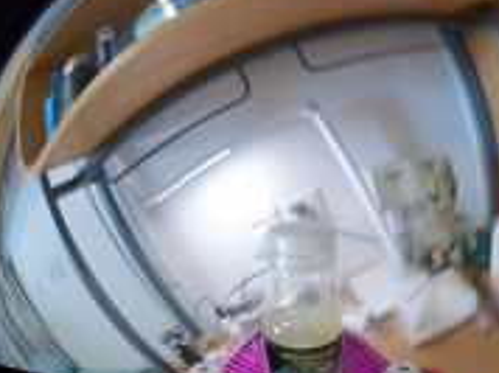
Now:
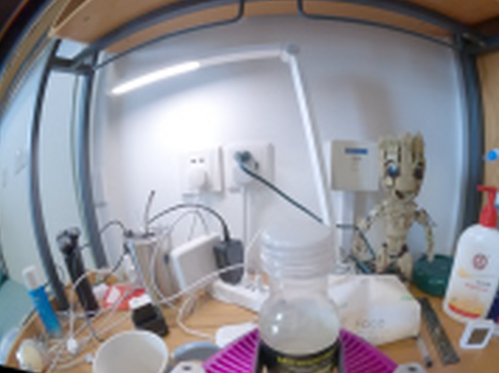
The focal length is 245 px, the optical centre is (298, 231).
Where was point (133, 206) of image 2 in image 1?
[210, 280]
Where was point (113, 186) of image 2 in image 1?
[183, 268]
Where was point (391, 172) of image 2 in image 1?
[431, 197]
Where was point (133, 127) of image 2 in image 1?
[180, 214]
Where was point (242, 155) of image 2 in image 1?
[298, 208]
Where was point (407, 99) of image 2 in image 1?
[418, 104]
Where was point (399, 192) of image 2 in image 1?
[442, 211]
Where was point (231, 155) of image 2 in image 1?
[287, 210]
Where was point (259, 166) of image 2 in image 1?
[314, 212]
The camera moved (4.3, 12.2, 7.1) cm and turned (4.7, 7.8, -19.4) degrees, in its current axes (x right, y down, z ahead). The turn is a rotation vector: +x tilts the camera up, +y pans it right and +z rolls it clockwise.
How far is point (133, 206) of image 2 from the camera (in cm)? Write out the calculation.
Match in image 1: (210, 280)
Lens distortion: too large to triangulate
Depth: about 43.8 cm
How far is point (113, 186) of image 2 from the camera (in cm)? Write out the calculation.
Match in image 1: (183, 268)
Lens distortion: too large to triangulate
Depth: about 42.0 cm
